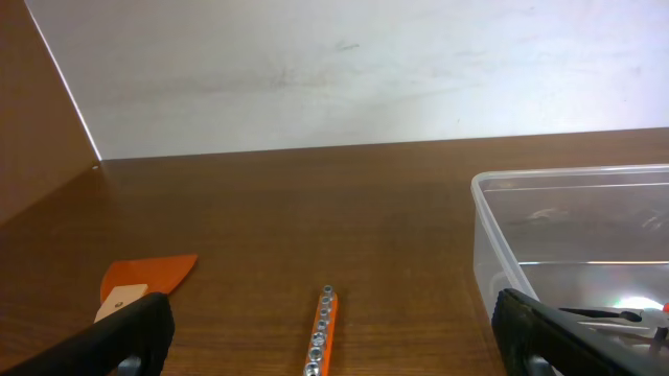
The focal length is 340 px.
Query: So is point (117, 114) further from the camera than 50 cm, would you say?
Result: Yes
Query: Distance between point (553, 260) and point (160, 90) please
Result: Around 65.2 cm
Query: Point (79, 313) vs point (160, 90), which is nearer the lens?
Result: Point (79, 313)
